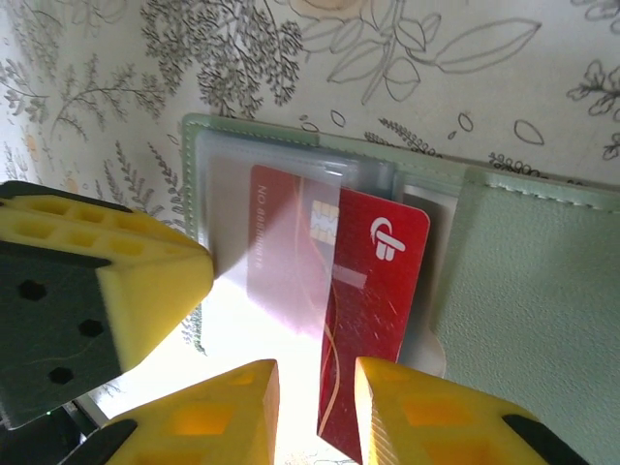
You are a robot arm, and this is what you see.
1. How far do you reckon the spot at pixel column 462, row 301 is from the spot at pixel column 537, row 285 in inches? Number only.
0.7
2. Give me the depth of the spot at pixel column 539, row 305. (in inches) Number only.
3.1
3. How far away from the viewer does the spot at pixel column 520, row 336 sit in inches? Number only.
3.3
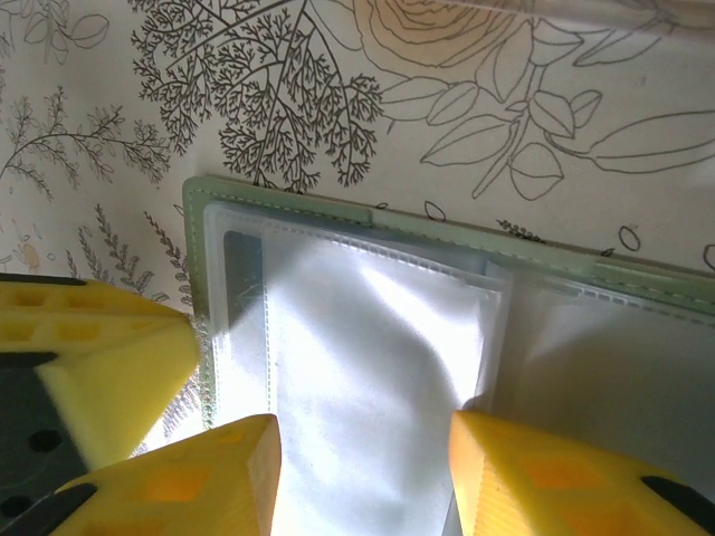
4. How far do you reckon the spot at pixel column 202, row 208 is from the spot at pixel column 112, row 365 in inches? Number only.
1.9
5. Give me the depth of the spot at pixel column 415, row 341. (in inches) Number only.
3.7
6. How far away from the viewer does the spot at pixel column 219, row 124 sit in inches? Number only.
4.4
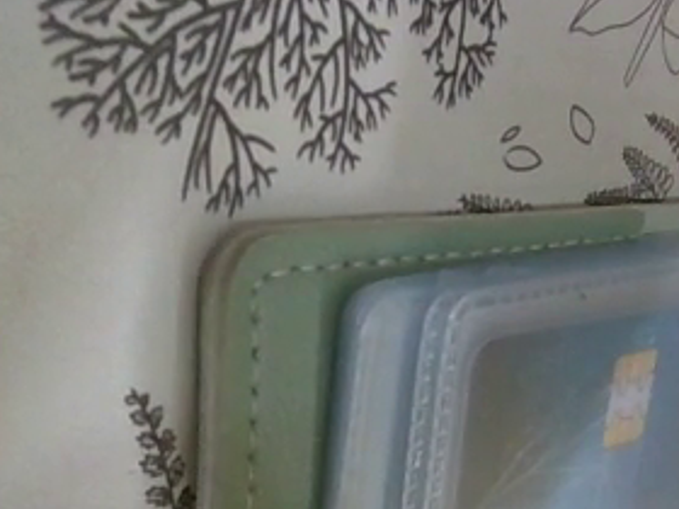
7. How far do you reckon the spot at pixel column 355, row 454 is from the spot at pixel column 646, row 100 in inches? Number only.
2.2
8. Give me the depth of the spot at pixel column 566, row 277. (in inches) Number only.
3.9
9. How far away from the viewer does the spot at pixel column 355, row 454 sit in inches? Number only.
3.3
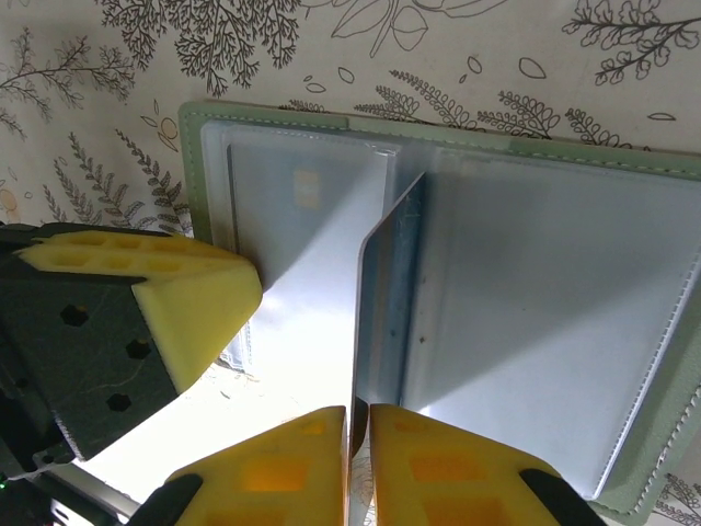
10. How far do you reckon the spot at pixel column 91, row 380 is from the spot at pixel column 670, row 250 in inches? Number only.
5.8
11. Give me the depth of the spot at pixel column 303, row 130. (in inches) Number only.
5.1
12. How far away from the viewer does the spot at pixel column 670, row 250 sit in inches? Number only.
3.9
